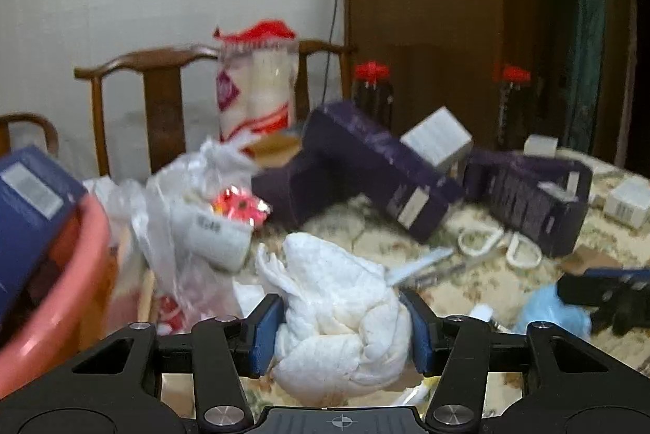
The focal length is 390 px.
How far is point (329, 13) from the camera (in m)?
1.450
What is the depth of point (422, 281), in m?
0.331
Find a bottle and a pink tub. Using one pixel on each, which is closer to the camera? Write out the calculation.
Bottle: pixel (371, 89), depth ≈ 58.7 cm
Pink tub: pixel (46, 341), depth ≈ 12.0 cm
Compare the depths: 12.0 < 58.7
Answer: pink tub
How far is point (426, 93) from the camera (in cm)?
117.6
